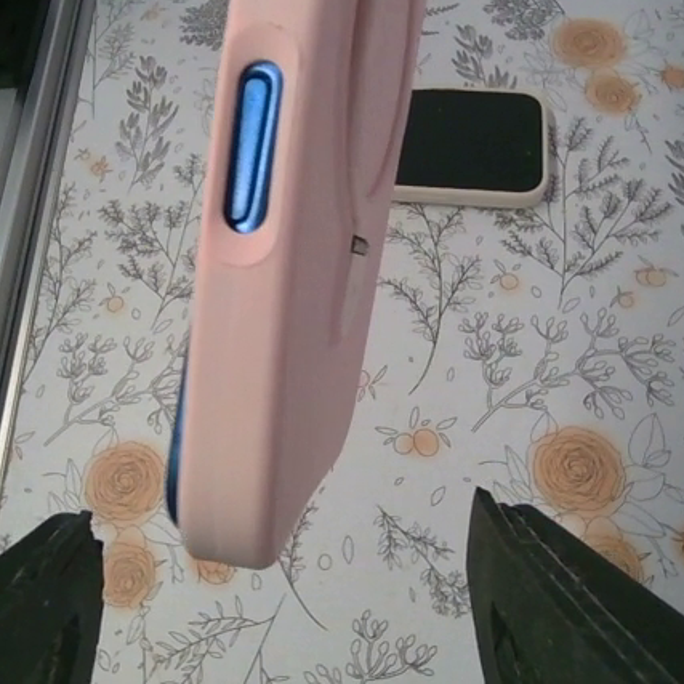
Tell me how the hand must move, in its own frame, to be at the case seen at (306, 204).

right by 0.1 centimeters, then up by 4.7 centimeters, then forward by 0.8 centimeters

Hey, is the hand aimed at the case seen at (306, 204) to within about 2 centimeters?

nope

